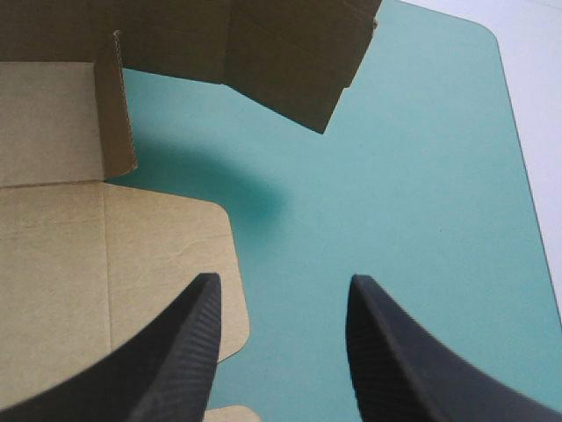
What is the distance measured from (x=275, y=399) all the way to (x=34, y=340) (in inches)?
6.43

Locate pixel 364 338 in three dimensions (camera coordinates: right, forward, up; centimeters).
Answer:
(2.0, 10.2, -3.4)

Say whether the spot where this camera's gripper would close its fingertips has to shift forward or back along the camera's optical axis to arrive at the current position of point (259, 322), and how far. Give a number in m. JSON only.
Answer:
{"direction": "forward", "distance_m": 0.201}

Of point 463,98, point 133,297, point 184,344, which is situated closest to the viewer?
point 184,344

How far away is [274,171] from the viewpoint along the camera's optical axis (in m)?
0.394

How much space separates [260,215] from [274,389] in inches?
5.26

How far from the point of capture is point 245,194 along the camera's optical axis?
0.374 metres

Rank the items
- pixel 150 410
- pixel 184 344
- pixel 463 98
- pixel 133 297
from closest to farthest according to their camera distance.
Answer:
pixel 150 410, pixel 184 344, pixel 133 297, pixel 463 98

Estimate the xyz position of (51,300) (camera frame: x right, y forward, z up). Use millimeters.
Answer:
(-156, 299, -75)

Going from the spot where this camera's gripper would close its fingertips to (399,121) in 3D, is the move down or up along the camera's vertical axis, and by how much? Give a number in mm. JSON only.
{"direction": "up", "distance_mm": 105}

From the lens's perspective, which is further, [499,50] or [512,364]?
[499,50]

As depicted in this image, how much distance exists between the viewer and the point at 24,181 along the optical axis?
1.100 ft

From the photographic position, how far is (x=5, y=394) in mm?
268

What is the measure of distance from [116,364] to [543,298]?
0.404 m

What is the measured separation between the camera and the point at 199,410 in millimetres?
100

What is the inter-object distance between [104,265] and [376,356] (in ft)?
0.888

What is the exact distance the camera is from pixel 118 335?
11.74 inches

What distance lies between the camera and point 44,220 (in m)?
0.326

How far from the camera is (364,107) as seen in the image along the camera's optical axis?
459 mm

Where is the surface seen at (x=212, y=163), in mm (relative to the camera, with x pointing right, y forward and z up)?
(-59, 383, 24)

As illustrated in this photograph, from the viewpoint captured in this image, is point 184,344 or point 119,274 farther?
point 119,274

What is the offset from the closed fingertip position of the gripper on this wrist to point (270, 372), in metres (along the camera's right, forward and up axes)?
(-0.008, 0.185, -0.096)

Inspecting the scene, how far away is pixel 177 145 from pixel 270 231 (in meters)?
0.114

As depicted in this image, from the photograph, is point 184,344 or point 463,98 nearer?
point 184,344

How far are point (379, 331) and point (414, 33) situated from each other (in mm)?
524

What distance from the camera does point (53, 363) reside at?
282 mm

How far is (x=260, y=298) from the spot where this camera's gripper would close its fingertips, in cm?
21.5
